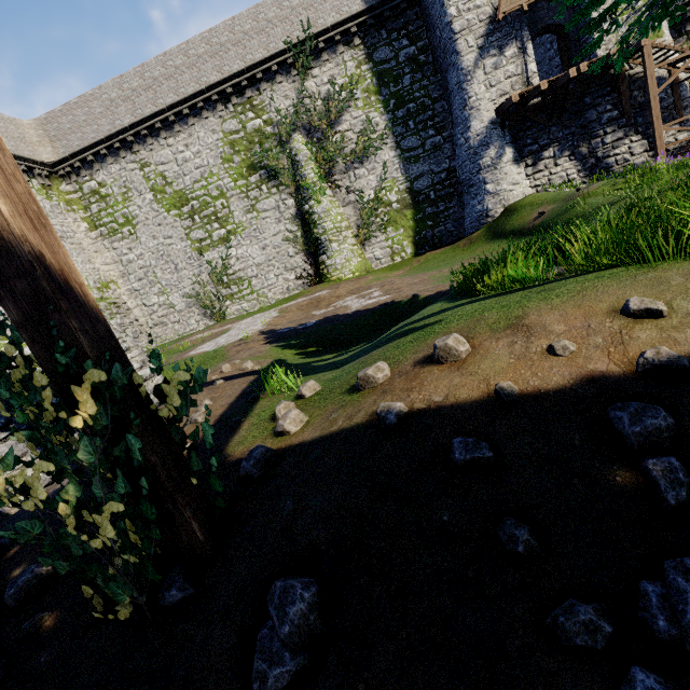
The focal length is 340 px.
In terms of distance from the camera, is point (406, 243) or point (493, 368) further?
point (406, 243)

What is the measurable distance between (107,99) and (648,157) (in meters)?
30.8

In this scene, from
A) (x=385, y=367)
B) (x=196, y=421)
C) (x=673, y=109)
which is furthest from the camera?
(x=673, y=109)

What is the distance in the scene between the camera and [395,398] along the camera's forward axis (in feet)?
9.12

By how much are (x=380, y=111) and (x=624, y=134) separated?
1326 centimetres

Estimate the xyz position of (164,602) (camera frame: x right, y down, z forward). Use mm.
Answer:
(-1114, 1587, 2129)

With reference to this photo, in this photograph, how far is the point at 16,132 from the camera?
805 inches

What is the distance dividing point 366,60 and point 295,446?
81.6 ft

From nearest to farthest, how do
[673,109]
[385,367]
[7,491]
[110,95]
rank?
[7,491], [385,367], [673,109], [110,95]

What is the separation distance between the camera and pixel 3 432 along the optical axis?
21.3 feet

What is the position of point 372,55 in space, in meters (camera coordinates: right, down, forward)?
(1.62, -17.04, 20.31)

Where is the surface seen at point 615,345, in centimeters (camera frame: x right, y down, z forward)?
(179, 0, 228)

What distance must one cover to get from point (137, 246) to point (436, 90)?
21694 millimetres

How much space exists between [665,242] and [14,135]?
99.4 feet

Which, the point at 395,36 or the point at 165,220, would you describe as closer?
the point at 395,36

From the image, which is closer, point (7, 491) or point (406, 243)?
point (7, 491)

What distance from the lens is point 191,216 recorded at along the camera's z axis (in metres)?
23.1

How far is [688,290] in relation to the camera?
7.83ft

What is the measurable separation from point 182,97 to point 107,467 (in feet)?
84.7

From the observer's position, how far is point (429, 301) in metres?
10.7

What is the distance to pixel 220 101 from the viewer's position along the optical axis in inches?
835

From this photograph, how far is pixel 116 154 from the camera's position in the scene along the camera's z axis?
72.9 ft

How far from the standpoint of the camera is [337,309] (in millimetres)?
14719
